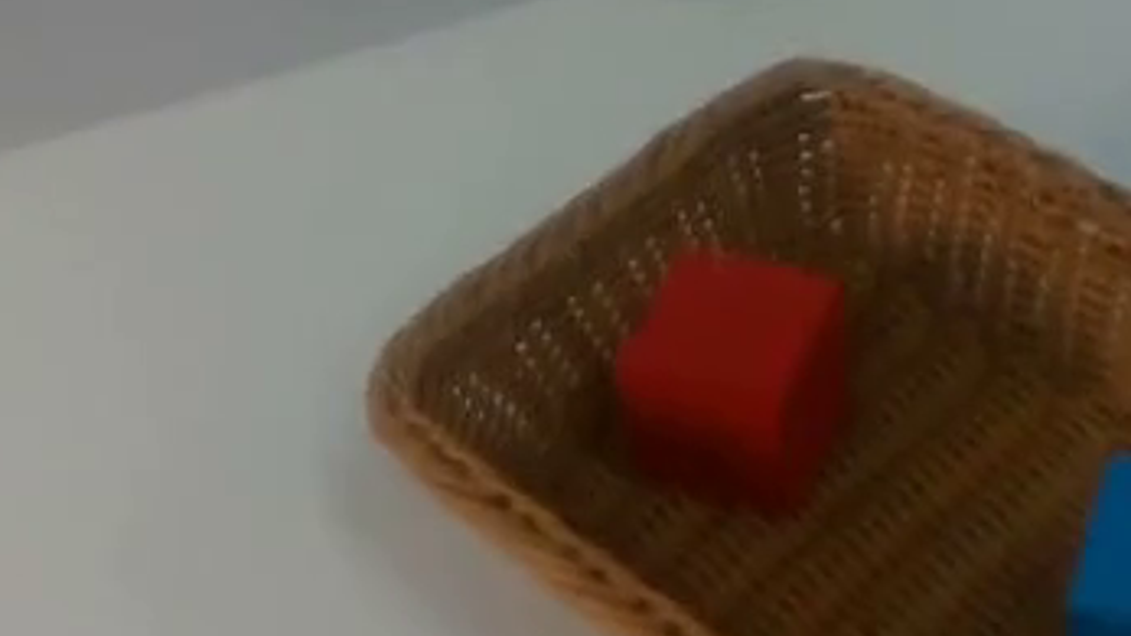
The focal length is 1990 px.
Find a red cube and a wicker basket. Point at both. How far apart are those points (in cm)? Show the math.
Red cube: pixel (731, 370), depth ≈ 53.3 cm
Wicker basket: pixel (1044, 324), depth ≈ 58.6 cm
Offset in the image plane ≈ 9.1 cm
Depth offset = 58.6 − 53.3 = 5.3 cm
Distance = √(offset in the image plane² + depth offset²) = √(9.1² + 5.3²) = 10.5 cm
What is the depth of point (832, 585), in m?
0.544
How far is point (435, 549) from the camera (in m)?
0.579
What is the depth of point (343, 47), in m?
0.743
